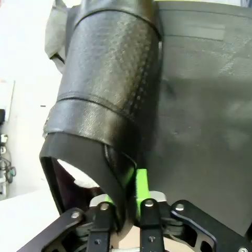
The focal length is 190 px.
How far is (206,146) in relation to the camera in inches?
6.51

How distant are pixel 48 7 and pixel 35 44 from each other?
483 mm

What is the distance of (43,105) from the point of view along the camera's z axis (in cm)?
176.5

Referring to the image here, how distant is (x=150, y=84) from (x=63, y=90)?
0.063 metres

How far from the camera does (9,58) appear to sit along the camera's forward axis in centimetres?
213.3

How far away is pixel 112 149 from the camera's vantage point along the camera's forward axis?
0.111 metres

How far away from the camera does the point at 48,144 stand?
111 mm

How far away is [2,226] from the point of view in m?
0.994

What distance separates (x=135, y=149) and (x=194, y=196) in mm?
103

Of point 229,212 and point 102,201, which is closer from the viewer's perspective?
point 102,201

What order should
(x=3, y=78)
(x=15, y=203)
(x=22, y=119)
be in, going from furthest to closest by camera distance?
(x=3, y=78) → (x=22, y=119) → (x=15, y=203)

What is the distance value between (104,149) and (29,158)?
2074mm

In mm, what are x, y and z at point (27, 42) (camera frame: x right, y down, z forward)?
(-1189, -1017, 1941)

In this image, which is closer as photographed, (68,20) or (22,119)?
(68,20)

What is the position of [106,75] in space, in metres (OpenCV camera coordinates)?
(-0.013, -0.032, 0.120)

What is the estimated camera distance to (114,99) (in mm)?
117

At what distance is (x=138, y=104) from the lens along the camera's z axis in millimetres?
127

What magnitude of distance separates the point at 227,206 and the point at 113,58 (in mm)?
174

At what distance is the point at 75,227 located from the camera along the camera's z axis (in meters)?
0.088

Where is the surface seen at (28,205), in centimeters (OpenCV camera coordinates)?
(-81.7, 66.3, 135.6)

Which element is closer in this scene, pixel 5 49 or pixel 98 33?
pixel 98 33

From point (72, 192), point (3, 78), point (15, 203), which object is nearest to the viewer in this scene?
point (72, 192)

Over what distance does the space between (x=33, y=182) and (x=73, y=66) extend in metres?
2.074
